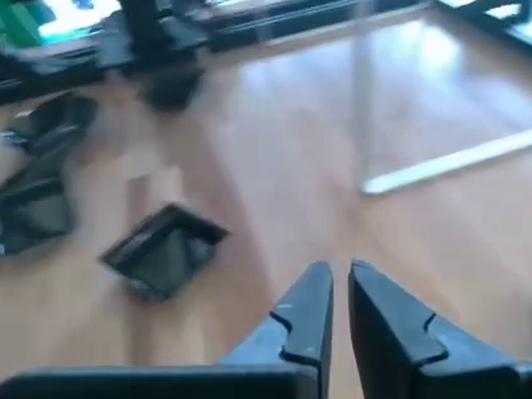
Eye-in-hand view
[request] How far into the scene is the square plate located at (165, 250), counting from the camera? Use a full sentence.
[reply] The estimated depth of the square plate located at (165, 250) from the camera is 27.1 centimetres.
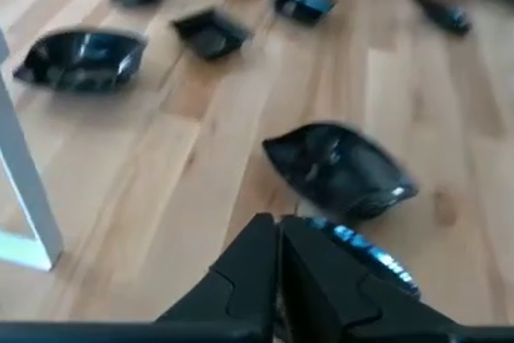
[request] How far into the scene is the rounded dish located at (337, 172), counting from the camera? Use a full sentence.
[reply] The estimated depth of the rounded dish located at (337, 172) from the camera is 30.8 centimetres.
